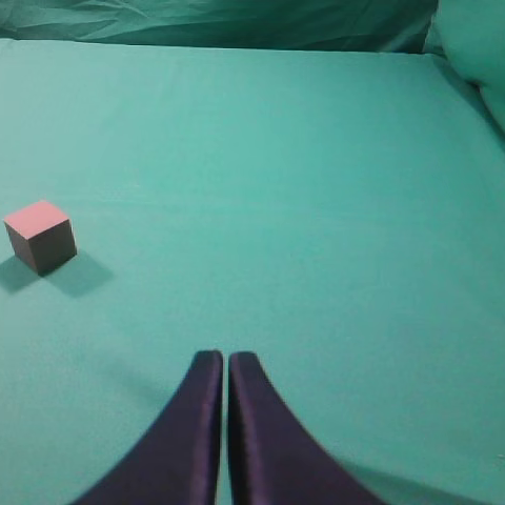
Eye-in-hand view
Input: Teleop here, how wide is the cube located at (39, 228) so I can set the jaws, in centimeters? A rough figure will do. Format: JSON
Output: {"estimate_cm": 4}
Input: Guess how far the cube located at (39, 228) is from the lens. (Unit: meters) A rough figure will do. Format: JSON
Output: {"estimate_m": 0.33}
